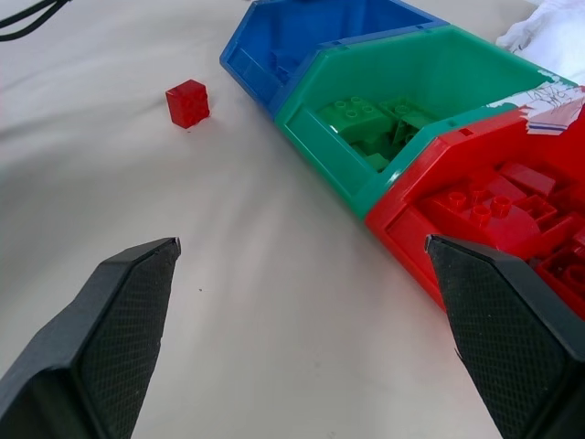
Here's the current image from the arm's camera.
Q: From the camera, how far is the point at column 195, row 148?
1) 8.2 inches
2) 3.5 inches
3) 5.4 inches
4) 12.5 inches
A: 4) 12.5 inches
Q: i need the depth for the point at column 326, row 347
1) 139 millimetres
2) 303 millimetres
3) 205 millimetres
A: 3) 205 millimetres
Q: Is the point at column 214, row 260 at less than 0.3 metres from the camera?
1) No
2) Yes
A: 2) Yes
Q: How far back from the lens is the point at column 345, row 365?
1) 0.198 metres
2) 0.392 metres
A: 1) 0.198 metres
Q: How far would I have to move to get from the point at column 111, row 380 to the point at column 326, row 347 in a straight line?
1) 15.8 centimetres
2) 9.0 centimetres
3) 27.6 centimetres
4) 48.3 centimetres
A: 1) 15.8 centimetres
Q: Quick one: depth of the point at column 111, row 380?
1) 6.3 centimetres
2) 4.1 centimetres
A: 1) 6.3 centimetres
